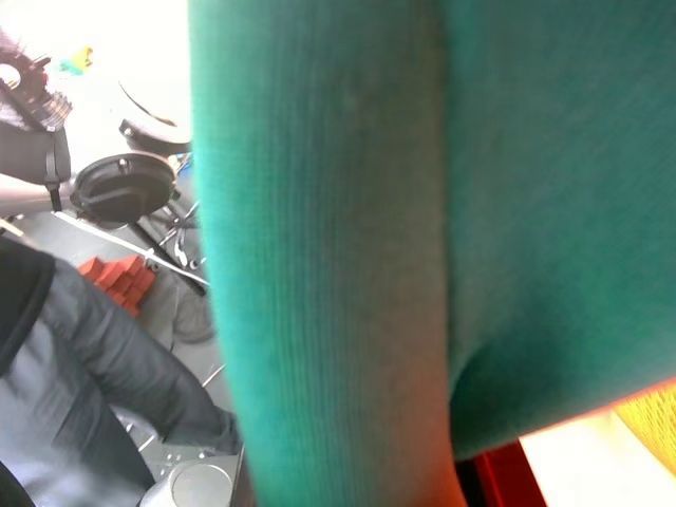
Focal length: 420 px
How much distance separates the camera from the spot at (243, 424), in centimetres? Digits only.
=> 6.1
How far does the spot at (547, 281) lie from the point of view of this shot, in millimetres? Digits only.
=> 65
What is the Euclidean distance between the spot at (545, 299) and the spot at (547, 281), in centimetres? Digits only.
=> 0.3
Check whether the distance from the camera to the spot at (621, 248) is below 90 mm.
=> yes
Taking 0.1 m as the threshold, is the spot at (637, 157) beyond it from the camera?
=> no
